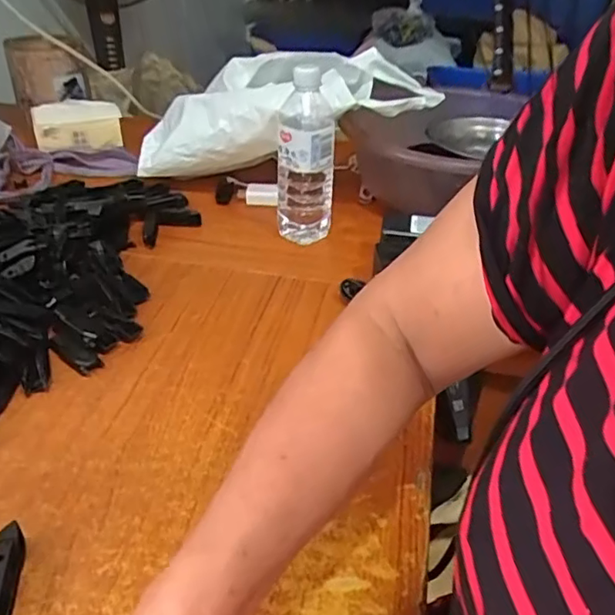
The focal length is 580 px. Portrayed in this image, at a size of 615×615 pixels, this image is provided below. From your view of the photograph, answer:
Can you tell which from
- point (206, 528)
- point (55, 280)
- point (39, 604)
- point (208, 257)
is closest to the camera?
point (206, 528)

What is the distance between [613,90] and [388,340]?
17.1 cm

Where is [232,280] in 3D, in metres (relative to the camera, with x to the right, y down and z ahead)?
(-0.087, -0.032, 0.671)

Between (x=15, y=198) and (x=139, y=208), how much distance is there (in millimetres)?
187

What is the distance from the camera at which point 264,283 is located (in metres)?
0.67

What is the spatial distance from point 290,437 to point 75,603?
0.613ft

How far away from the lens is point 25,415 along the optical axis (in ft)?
1.61

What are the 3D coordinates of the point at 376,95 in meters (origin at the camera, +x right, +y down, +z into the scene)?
(0.083, -0.256, 0.703)

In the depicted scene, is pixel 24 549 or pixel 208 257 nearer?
pixel 24 549

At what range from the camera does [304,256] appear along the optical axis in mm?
730

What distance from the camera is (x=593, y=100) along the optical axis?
0.725ft

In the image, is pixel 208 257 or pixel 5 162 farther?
pixel 5 162

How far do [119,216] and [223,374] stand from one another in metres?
0.31

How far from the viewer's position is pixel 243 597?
0.27 meters

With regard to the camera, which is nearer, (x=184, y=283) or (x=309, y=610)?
(x=309, y=610)

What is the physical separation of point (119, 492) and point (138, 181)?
53.1 cm

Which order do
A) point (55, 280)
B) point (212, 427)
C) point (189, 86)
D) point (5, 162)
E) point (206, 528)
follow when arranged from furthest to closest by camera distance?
point (189, 86) > point (5, 162) > point (55, 280) > point (212, 427) > point (206, 528)

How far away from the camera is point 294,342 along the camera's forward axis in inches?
22.94

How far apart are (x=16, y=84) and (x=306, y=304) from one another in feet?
2.39

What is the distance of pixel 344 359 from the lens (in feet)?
1.10

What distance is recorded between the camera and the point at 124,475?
1.465 ft

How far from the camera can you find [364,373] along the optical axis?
0.33 m

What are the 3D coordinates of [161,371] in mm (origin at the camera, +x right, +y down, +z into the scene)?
(-136, 59, 543)
